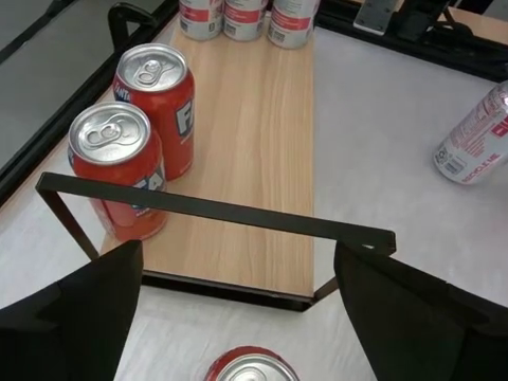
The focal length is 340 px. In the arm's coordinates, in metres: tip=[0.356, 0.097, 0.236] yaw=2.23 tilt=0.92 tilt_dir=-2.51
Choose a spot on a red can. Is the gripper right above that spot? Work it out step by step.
Red can: pixel (152, 78)
Going straight down, the gripper lands at: (204, 358)
Gap right in the picture ≈ -0.045 m
Gap up in the picture ≈ 0.165 m
Picture right, in the arm's axes = (cos(yaw), sin(yaw)) = (cos(2.23), sin(2.23)) = (-0.612, 0.790)
Picture up, in the arm's axes = (-sin(yaw), cos(yaw)) = (-0.790, -0.612)
Move = gap right · picture right + gap up · picture up = -0.045 · (-0.612, 0.790) + 0.165 · (-0.790, -0.612) = (-0.103, -0.137) m
Goal = tip + move = (0.356, 0.097) + (-0.103, -0.137) = (0.253, -0.040) m
Length of the move = √((-0.103)² + (-0.137)²) = 0.171 m
Lined up (within 0.02 m)? 0.171 ≥ 0.02, so no
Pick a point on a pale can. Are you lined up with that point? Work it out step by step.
Pale can: pixel (495, 132)
Going straight down, the gripper lands at: (204, 358)
Gap right in the picture ≈ 0.292 m
Gap up in the picture ≈ 0.197 m
Picture right, in the arm's axes = (cos(yaw), sin(yaw)) = (cos(2.23), sin(2.23)) = (-0.612, 0.790)
Picture up, in the arm's axes = (-sin(yaw), cos(yaw)) = (-0.790, -0.612)
Move = gap right · picture right + gap up · picture up = 0.292 · (-0.612, 0.790) + 0.197 · (-0.790, -0.612) = (-0.334, 0.110) m
Goal = tip + move = (0.356, 0.097) + (-0.334, 0.110) = (0.022, 0.207) m
Length of the move = √((-0.334)² + 0.110²) = 0.352 m
Lined up (within 0.02 m)? 0.352 ≥ 0.02, so no
